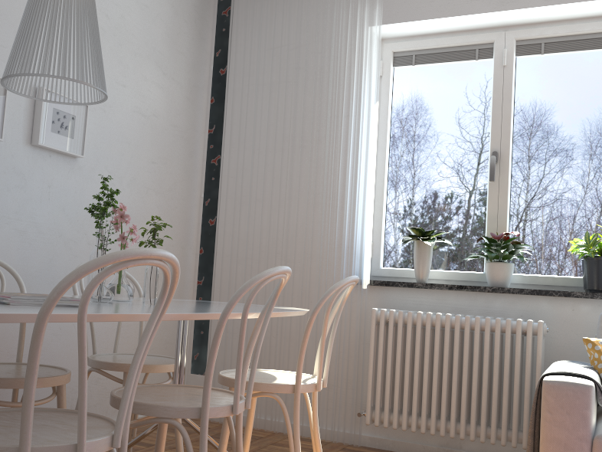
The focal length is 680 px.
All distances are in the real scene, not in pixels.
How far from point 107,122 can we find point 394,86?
5.83 feet

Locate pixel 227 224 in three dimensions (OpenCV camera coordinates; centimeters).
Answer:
(-46, -1, 425)

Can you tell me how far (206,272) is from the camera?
439cm

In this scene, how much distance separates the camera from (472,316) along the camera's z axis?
140 inches

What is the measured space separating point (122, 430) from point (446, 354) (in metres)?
2.27

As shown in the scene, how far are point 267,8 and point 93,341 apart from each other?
2425mm

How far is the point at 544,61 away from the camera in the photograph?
3.93m

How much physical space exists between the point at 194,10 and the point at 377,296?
2.15m

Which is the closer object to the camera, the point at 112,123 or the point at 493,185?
the point at 112,123

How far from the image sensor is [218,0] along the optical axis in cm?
458

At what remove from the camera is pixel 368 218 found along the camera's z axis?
12.7 ft

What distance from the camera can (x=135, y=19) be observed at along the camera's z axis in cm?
380

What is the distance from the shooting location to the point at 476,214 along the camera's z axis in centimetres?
399

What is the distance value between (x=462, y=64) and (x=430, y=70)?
20 cm

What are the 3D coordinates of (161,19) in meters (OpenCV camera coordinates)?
(-0.83, -1.23, 4.03)

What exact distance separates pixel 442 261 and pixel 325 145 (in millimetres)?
973

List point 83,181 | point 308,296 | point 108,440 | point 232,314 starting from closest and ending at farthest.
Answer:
point 108,440 < point 232,314 < point 83,181 < point 308,296

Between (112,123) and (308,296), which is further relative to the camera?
(308,296)

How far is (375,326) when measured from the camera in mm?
3668

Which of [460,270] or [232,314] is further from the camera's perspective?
[460,270]

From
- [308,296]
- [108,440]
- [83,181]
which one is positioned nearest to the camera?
[108,440]

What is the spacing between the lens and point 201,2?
14.5 feet

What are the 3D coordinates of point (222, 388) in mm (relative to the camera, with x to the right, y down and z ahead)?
(-482, 995, 4136)
